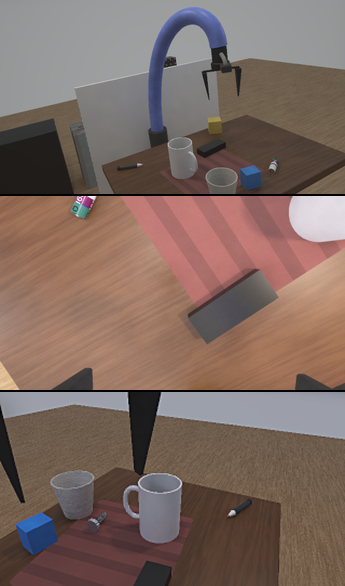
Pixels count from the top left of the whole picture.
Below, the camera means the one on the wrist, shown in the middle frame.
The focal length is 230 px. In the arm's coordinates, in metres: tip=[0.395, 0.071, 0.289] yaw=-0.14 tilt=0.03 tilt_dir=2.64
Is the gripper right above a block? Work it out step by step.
Block: at (232, 305)
Where the gripper would land: (187, 303)
Offset right in the picture ≈ 0.059 m
Offset up in the picture ≈ 0.003 m
Picture right, in the arm's axes = (cos(yaw), sin(yaw)) = (cos(-0.14), sin(-0.14)) = (0.990, -0.140)
Picture up, in the arm's axes = (-sin(yaw), cos(yaw)) = (0.140, 0.990)
Move = offset right · picture right + offset up · picture up = 0.059 · (0.990, -0.140) + 0.003 · (0.140, 0.990) = (0.059, -0.005) m
New position = tip + move = (0.395, 0.071) + (0.059, -0.005) = (0.454, 0.066) m
Distance to move = √(0.059² + (-0.005)²) = 0.059 m
Lined up (within 0.02 m)? 0.059 ≥ 0.02, so no
